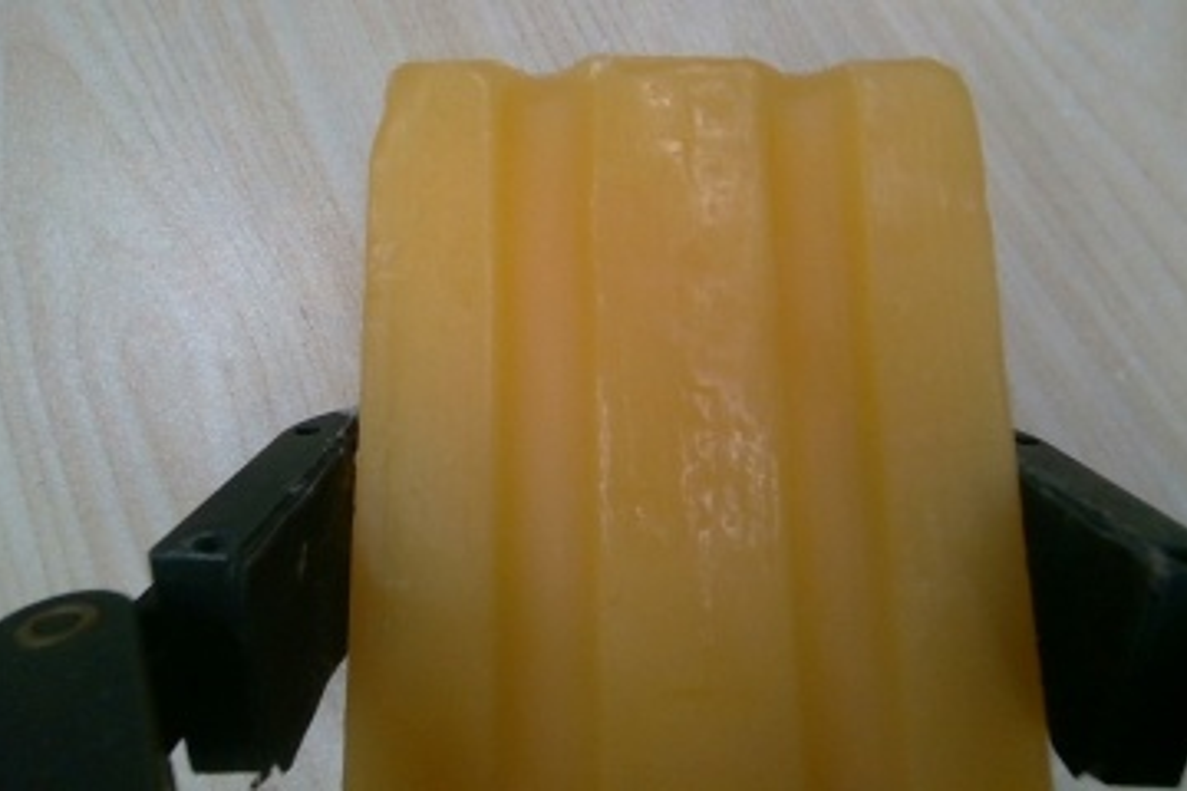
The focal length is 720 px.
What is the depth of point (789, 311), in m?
0.076
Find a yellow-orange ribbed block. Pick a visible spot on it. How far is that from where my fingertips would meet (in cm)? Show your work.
Where the fingertips would meet: pixel (635, 436), depth ≈ 11.2 cm
Yellow-orange ribbed block: pixel (690, 568), depth ≈ 7.1 cm
Forward = object depth - fingertip depth = 7.1 - 11.2 = -4.1 cm
Right of the fingertips ≈ 0.2 cm
Down from the fingertips ≈ 1.1 cm
Distance = √(forward² + right² + down²) = √((-4.1)² + 0.2² + 1.1²) = 4.2 cm
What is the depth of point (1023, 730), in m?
0.071
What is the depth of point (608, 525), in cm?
7.2
